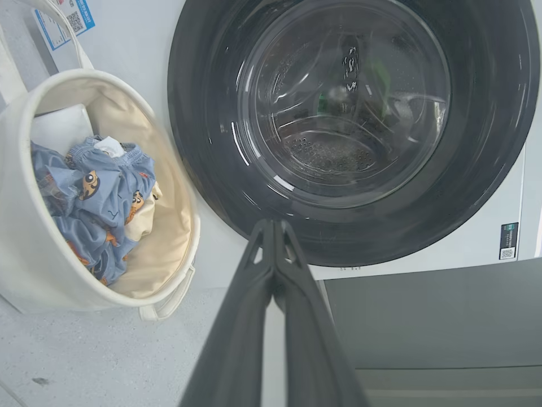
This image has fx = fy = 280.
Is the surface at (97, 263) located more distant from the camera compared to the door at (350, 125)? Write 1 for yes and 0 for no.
0
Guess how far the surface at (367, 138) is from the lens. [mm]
From the viewpoint of this photo, the surface at (367, 138) is 440mm away.
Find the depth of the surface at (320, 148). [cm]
The surface at (320, 148) appears at a camera distance of 47.3cm.
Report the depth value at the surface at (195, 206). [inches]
The range from the camera to the surface at (195, 206) is 21.1in.
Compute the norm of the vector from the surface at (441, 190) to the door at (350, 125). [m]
In the real scene, the surface at (441, 190) and the door at (350, 125) are separated by 0.172m, point to point.
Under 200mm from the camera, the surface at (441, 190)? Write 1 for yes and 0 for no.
0
